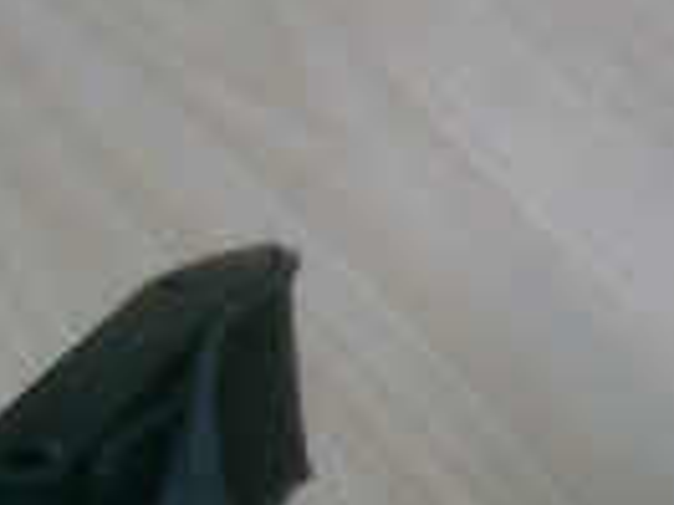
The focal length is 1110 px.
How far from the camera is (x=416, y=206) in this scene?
156 mm

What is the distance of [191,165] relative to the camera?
17.1 cm

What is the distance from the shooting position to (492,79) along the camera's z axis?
0.162 metres

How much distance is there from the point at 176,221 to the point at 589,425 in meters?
0.067

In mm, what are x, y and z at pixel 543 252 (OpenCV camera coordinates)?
(27, 0, 147)

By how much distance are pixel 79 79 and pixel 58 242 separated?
0.029 m

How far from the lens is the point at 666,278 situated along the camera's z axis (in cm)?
13.9

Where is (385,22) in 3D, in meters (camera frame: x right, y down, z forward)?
(0.008, -0.035, 0.173)

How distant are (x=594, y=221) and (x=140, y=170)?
68 millimetres

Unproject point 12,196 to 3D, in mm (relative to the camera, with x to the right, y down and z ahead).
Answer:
(-46, -8, 179)

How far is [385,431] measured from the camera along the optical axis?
142 millimetres

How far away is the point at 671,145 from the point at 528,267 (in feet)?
0.087

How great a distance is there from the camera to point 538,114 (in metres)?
0.157

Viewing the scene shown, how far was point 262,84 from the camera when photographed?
0.175 m

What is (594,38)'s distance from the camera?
160mm

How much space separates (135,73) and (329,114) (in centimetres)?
3.4

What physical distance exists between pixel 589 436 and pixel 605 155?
0.040m

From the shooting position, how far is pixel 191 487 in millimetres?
78
